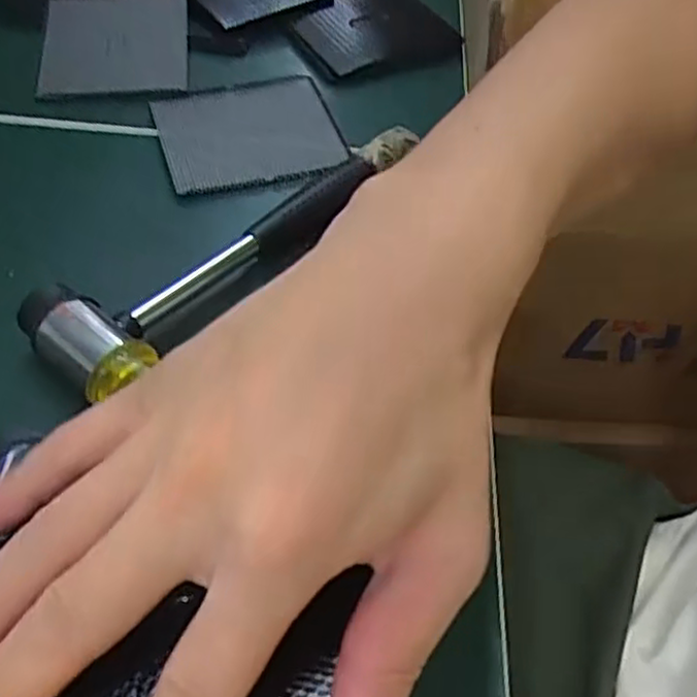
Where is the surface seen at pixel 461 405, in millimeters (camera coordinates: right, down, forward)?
(28, 14, 187)

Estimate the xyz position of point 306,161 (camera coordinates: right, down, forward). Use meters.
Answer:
(-0.025, -0.113, 0.453)

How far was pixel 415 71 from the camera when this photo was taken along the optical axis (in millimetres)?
519

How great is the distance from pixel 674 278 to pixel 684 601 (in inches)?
9.26

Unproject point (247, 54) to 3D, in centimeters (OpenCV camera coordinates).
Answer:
(-6.9, -20.1, 51.1)

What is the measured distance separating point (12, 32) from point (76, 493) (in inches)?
17.74

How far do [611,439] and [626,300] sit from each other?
0.595 ft

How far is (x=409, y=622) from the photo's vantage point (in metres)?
0.187

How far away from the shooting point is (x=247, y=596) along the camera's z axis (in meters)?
0.166

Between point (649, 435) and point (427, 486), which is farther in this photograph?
point (649, 435)

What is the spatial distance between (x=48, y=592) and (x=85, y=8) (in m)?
0.455

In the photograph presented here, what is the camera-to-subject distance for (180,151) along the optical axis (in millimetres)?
453

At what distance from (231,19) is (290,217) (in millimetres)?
203

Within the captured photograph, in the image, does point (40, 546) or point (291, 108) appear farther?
point (291, 108)

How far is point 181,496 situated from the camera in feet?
0.576

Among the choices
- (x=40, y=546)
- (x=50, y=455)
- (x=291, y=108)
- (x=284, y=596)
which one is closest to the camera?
(x=284, y=596)

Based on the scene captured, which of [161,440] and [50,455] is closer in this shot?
[161,440]

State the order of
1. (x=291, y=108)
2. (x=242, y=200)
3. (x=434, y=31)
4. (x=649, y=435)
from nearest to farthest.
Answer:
(x=242, y=200), (x=291, y=108), (x=434, y=31), (x=649, y=435)

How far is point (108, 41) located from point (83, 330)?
0.263m

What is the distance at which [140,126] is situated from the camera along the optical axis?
0.467 meters

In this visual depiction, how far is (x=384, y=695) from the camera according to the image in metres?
0.186

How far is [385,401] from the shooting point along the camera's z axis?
0.176 m

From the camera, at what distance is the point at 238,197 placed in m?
0.434
